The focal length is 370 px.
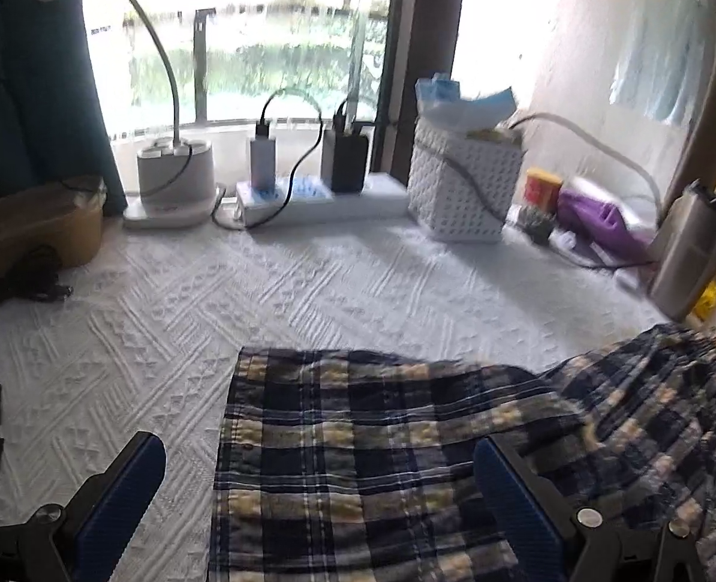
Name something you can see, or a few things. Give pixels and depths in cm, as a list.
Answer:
- white basket [464,181]: 35.5 cm
- white textured cloth [144,326]: 24.1 cm

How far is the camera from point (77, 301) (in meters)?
0.25

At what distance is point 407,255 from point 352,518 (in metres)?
0.26

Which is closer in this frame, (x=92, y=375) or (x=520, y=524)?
(x=520, y=524)

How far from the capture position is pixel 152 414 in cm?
18.6

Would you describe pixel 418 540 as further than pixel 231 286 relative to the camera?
No

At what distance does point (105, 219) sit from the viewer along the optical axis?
0.35 meters

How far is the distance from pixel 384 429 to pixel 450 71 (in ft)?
1.42

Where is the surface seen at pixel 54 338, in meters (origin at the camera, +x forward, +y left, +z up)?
(0.212, 0.233, -0.030)

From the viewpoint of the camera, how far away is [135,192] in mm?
382

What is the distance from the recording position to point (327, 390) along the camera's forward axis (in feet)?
0.70

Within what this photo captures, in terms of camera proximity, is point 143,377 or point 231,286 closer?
point 143,377

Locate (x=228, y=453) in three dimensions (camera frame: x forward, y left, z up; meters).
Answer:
(0.173, 0.068, -0.086)

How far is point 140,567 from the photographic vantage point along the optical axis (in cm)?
11.5

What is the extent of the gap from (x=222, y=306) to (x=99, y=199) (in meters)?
0.18

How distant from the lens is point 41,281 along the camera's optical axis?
242 mm

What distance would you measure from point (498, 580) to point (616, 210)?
0.45 meters

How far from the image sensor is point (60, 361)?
19.8 centimetres
